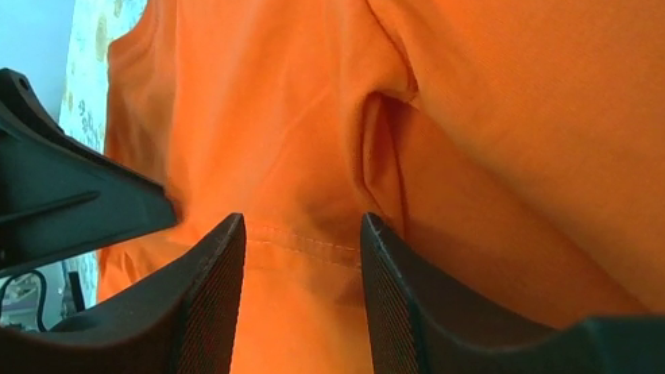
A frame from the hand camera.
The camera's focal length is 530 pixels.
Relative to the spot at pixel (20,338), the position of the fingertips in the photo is higher.
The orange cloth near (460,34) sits 7 centimetres from the gripper's fingertips.
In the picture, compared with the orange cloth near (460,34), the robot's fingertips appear lower.
